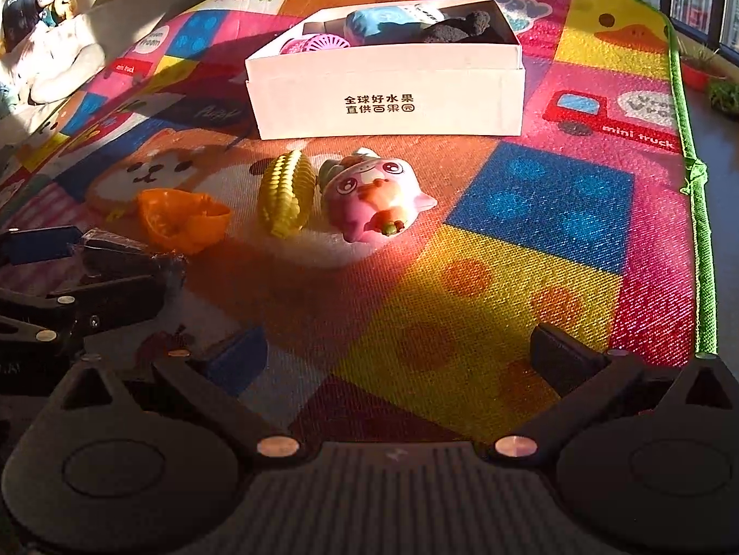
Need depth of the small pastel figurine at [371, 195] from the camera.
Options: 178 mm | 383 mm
178 mm
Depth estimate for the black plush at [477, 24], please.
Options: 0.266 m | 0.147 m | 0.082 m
0.266 m
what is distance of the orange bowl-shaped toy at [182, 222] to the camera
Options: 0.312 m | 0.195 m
0.195 m
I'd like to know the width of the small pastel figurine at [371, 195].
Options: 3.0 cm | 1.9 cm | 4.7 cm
4.7 cm
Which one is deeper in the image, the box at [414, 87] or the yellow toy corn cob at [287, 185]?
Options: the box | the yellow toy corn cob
the box
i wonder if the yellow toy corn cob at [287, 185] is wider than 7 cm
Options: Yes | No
No
